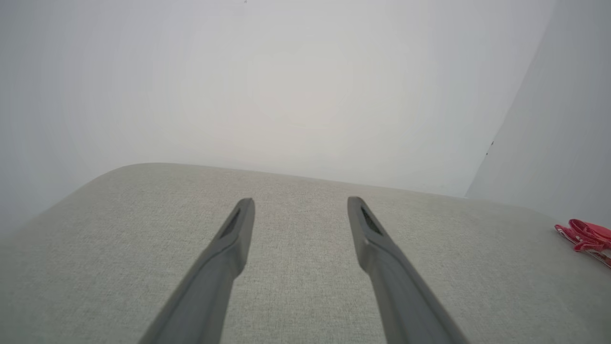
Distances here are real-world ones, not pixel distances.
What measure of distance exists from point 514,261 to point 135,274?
1.690 feet

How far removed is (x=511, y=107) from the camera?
0.685m

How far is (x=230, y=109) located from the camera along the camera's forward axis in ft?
2.038

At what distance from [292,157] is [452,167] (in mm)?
523

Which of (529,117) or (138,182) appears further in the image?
(529,117)

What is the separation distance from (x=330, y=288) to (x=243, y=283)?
0.096 m

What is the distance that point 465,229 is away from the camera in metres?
0.406

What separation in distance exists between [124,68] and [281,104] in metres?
0.396

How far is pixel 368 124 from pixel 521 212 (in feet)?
1.350

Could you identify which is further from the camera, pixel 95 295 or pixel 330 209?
pixel 330 209

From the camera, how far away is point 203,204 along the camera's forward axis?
1.230ft

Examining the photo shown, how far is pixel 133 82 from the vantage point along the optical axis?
1.892ft

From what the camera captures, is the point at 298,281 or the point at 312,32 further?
the point at 312,32

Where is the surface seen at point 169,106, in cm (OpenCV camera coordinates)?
(-35.5, -15.4, 60.7)

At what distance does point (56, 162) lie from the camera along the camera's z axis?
2.139 feet

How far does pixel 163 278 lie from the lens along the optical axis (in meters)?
0.245

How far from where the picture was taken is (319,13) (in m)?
0.535

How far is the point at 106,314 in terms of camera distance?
206mm

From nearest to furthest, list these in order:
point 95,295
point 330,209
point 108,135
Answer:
point 95,295 < point 330,209 < point 108,135

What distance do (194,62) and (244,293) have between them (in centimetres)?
54.6

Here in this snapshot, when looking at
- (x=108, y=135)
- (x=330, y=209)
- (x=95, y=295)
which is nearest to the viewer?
(x=95, y=295)

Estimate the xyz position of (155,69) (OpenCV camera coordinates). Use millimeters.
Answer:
(-371, -236, 569)

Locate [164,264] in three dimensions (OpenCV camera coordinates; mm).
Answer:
(-160, 113, 261)
